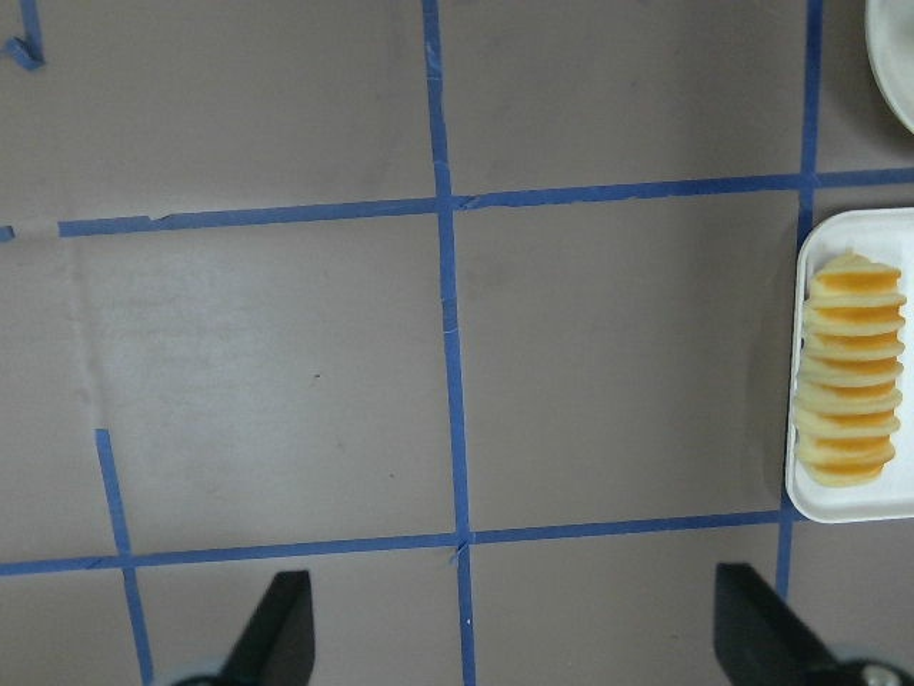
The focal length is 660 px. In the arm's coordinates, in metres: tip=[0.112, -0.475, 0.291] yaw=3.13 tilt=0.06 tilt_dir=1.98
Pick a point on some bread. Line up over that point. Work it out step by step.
Bread: pixel (846, 400)
Spot straight below the gripper: (468, 356)
Gap right in the picture ≈ 0.238 m
Gap up in the picture ≈ -0.026 m
Picture right, in the arm's axes = (cos(yaw), sin(yaw)) = (cos(3.13), sin(3.13)) = (-1.000, 0.012)
Picture up, in the arm's axes = (-sin(yaw), cos(yaw)) = (-0.012, -1.000)
Move = gap right × picture right + gap up × picture up = 0.238 × (-1.000, 0.012) + (-0.026) × (-0.012, -1.000) = (-0.238, 0.029) m
New position = tip + move = (0.112, -0.475) + (-0.238, 0.029) = (-0.126, -0.446) m
Distance to move = √((-0.238)² + 0.029²) = 0.240 m
Lined up already (within 0.02 m)? 0.240 ≥ 0.02, so no
